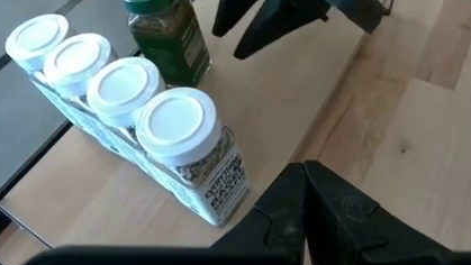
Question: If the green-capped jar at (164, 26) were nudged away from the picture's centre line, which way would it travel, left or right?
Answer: Left.

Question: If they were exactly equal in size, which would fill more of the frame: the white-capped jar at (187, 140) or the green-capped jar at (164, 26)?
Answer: The white-capped jar.

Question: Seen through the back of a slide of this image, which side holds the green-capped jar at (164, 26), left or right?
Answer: Right.

